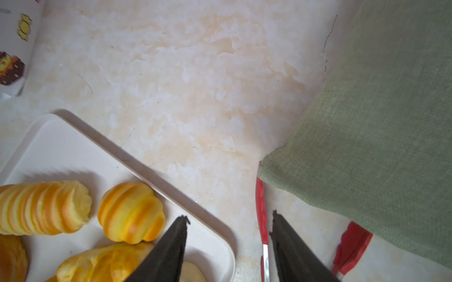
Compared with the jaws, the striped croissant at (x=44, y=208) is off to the left.
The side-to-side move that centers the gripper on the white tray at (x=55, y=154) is two hundred eighty-four millimetres to the left.
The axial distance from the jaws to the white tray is one hundred fifty-six millimetres.
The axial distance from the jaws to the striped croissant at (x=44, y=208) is seventy-nine millimetres.
